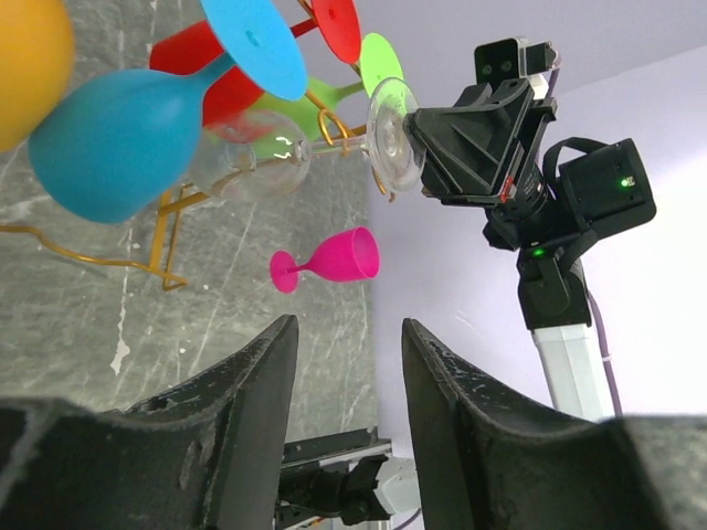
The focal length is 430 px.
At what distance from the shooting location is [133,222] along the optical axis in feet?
1.707

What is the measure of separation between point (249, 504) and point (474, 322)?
0.881 meters

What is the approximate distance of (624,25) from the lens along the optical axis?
759mm

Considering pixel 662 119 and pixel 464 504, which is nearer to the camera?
pixel 464 504

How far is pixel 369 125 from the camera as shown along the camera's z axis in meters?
0.242

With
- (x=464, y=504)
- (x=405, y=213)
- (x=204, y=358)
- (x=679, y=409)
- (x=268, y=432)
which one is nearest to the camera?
(x=464, y=504)

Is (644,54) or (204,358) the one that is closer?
(204,358)

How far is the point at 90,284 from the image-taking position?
0.464 m

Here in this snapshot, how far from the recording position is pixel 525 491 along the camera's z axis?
5.0cm

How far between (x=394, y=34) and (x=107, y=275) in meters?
0.641

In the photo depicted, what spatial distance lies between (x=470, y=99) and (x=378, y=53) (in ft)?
0.322

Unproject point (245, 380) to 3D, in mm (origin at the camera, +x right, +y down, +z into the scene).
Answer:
(-22, 23, 88)

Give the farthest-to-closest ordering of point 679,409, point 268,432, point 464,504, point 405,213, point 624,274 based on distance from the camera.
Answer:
point 405,213 > point 624,274 > point 679,409 > point 268,432 > point 464,504

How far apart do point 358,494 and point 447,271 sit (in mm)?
525

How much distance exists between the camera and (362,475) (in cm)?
63.1

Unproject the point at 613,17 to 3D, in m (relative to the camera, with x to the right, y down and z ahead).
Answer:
(0.455, -0.437, 0.742)

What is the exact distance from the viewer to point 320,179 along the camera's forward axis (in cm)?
91.9

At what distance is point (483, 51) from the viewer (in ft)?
1.219

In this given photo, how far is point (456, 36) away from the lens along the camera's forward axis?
0.790 meters

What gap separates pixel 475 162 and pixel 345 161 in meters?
0.744

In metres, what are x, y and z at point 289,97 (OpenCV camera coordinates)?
(-0.033, -0.089, 0.225)

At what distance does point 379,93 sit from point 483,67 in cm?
18.5
